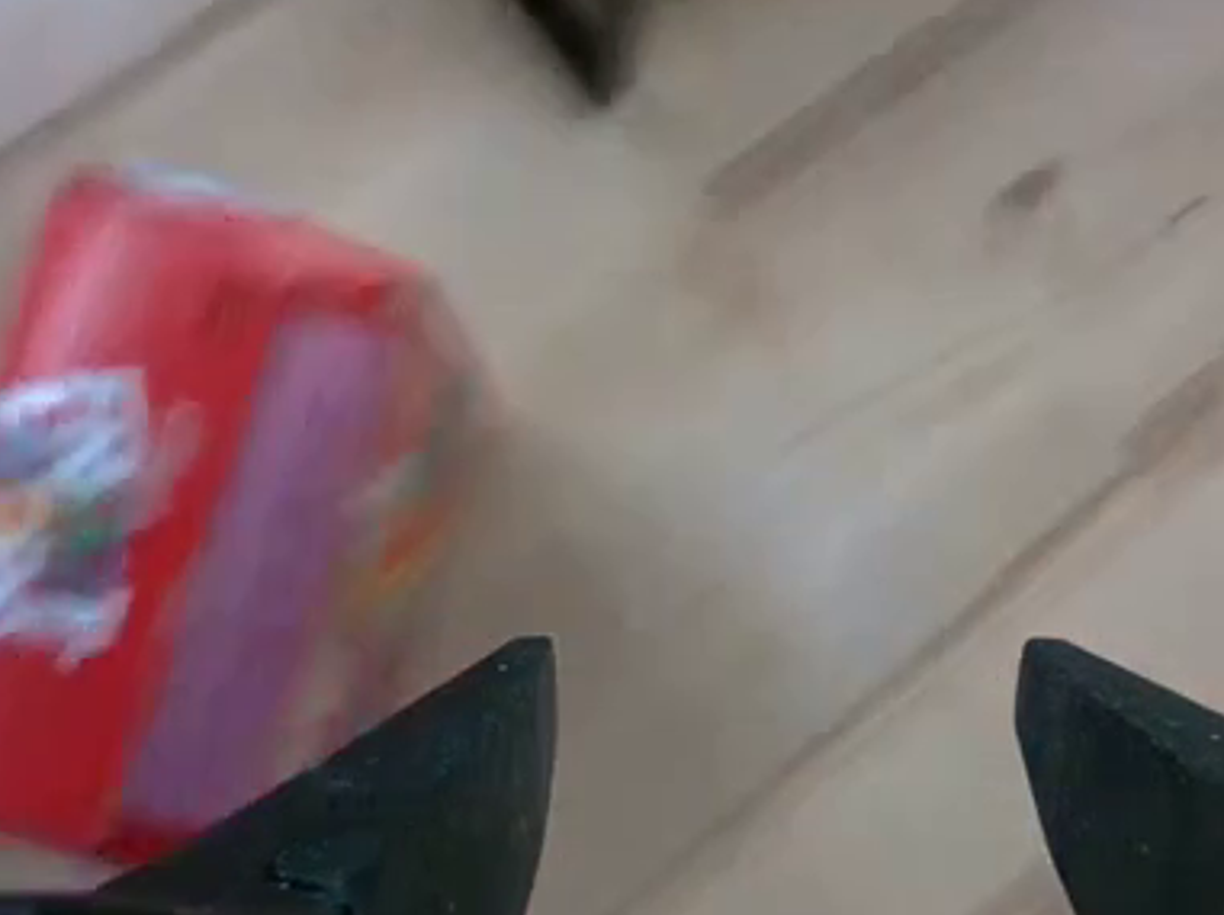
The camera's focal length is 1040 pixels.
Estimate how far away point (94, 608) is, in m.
0.104
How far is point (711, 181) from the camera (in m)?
0.242
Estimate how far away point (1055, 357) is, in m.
0.252
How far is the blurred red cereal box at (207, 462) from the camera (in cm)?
10.8
